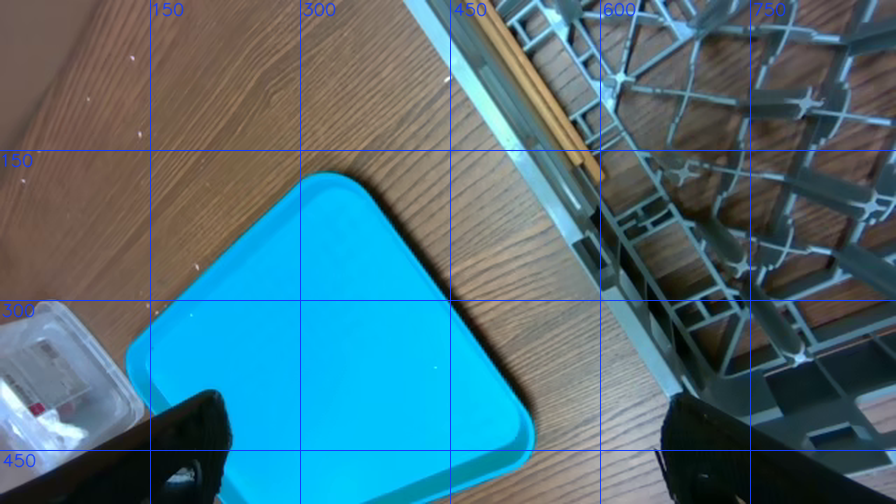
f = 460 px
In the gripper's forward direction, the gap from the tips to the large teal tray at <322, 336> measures 28.6 centimeters.
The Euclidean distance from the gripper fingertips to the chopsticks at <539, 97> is 24.3 centimeters.
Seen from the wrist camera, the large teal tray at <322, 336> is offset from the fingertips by 11.8 centimeters to the left.
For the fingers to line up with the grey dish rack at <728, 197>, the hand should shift 17.8 centimeters to the right.
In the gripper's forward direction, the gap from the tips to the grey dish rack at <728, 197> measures 20.3 centimeters.
